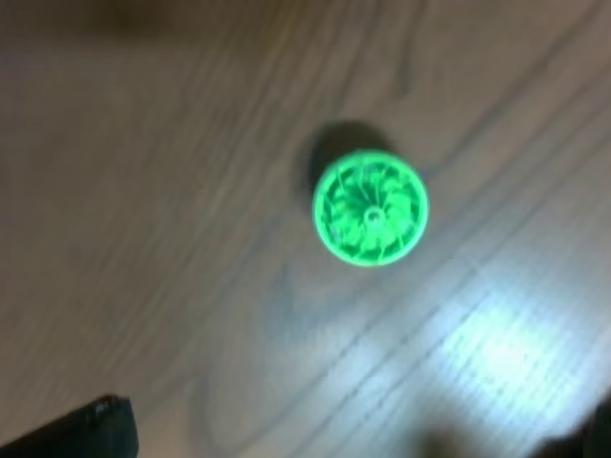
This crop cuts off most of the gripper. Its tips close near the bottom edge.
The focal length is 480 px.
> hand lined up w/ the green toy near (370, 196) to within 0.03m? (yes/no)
yes
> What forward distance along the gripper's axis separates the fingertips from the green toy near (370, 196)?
5.3in
